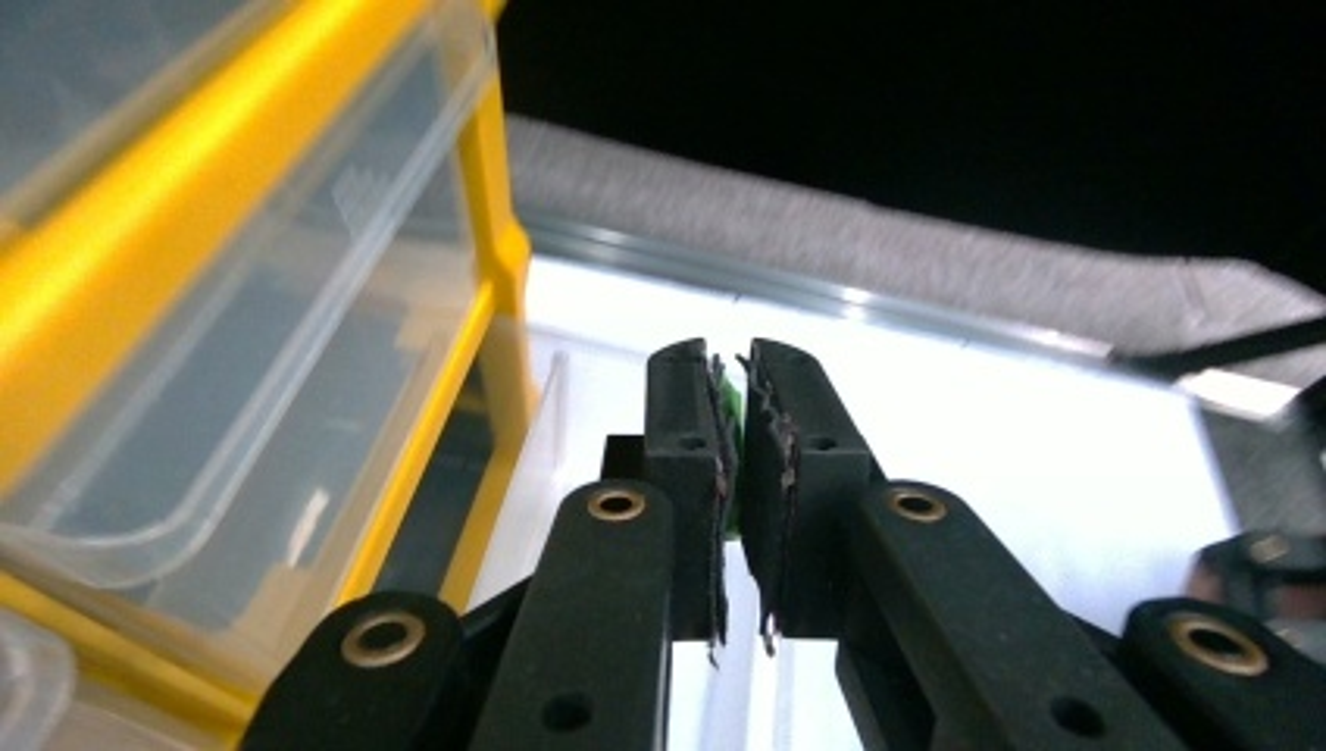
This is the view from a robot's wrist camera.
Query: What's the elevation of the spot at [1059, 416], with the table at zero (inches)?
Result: 0 in
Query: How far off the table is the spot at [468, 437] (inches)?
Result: 1 in
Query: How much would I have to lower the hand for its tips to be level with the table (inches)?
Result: 7 in
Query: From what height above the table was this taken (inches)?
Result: 11 in
